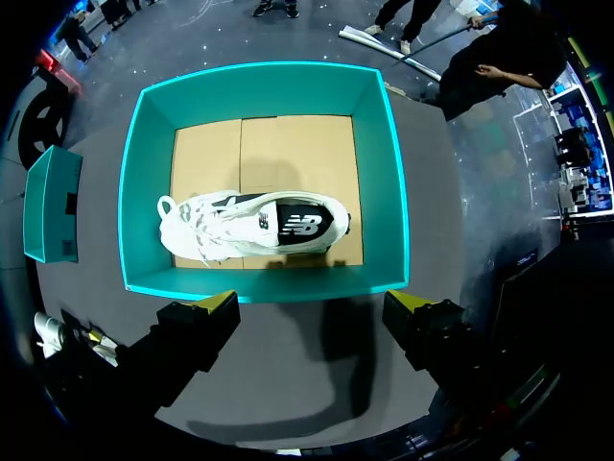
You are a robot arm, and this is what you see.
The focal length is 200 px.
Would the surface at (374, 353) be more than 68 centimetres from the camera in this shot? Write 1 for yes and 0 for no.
0
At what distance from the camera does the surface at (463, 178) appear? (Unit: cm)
approximately 130.1 centimetres
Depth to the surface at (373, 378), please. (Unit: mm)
approximately 347 millimetres
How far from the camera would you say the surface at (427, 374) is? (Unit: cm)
approximately 36.6 centimetres
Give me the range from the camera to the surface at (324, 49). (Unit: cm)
approximately 121.6 centimetres
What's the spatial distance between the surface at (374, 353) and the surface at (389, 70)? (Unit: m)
approximately 1.878 metres
